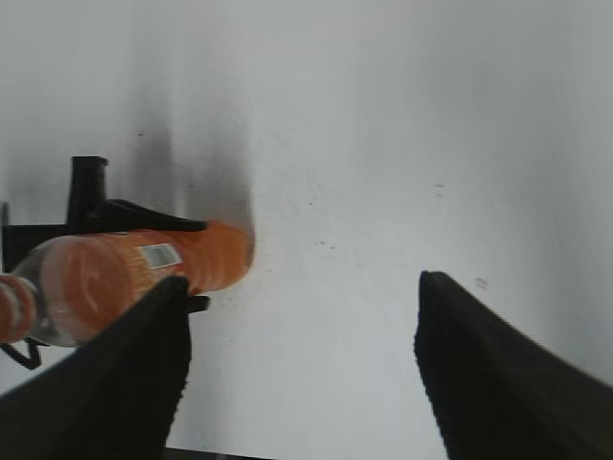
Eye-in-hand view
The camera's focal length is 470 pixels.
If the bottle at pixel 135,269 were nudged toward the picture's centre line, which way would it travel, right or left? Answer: Right
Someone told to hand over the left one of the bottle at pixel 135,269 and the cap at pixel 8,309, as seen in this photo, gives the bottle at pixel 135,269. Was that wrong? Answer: Yes
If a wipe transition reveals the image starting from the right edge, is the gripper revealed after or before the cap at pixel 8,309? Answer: Before
